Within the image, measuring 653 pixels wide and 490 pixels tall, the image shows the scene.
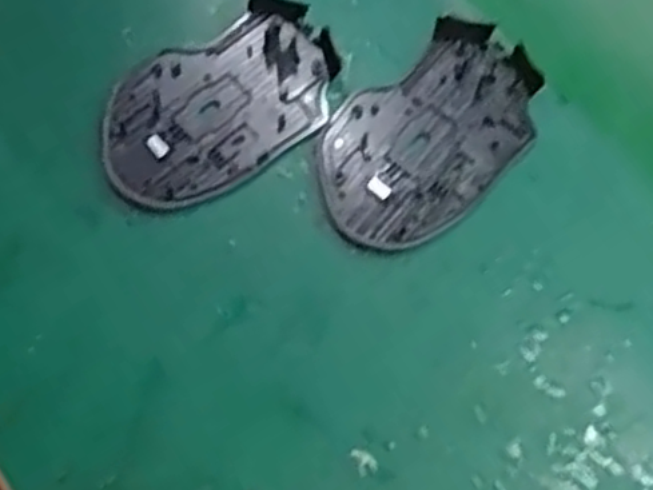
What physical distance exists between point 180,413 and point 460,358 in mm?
119

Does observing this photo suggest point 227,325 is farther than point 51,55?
No

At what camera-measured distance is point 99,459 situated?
370 mm

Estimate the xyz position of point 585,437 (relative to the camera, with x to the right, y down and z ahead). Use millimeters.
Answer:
(107, 80, 376)

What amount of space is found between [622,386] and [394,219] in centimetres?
11.9

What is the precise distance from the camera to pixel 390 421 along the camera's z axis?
377 millimetres

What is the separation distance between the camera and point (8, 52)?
0.423m

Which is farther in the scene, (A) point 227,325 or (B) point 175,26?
(B) point 175,26

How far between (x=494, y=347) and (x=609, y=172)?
9.9 centimetres

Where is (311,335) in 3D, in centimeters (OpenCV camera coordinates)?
(-0.6, 3.8, 38.3)

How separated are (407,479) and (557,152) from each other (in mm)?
161

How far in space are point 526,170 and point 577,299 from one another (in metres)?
0.062

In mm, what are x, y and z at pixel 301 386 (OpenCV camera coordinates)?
(-11, 59, 377)

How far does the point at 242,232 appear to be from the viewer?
400mm

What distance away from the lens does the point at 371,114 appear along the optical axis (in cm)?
41.7

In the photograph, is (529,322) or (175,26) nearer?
(529,322)

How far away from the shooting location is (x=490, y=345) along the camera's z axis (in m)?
0.387

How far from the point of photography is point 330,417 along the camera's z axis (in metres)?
0.376

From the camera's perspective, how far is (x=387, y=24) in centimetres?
43.1

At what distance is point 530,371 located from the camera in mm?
383
